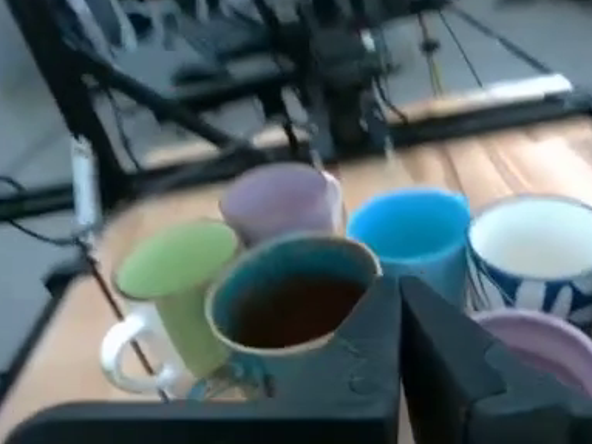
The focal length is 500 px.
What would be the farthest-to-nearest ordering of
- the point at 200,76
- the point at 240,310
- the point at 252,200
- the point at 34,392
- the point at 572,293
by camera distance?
the point at 200,76, the point at 34,392, the point at 252,200, the point at 240,310, the point at 572,293

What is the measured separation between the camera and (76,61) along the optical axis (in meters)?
0.682

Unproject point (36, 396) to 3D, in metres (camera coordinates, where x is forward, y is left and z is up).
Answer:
(0.497, 0.239, -0.162)

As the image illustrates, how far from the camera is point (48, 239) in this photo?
756 millimetres

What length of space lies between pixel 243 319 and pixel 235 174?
0.503 meters

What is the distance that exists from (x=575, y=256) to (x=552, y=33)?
3.858 metres

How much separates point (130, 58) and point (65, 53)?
2.242 ft

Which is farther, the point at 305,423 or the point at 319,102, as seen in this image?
the point at 319,102

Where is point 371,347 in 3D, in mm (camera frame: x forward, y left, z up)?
(71, -11, -18)

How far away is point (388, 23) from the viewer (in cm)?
46.0

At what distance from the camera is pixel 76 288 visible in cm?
63.5

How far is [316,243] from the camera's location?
333 millimetres

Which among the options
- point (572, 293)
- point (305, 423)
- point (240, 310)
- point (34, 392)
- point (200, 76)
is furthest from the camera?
point (200, 76)

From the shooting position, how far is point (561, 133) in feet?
2.302

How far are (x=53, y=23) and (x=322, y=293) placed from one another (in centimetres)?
53.4

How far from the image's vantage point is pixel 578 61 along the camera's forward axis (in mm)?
2882

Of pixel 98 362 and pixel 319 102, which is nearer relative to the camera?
pixel 98 362

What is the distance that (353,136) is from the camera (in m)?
0.744

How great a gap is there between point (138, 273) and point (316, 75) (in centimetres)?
41.1

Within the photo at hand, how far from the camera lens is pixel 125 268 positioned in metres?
0.379

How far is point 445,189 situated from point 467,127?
6.38 inches

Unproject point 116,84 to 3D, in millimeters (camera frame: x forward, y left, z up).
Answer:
(711, 243, 189)

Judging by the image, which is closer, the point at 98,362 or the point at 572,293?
the point at 572,293
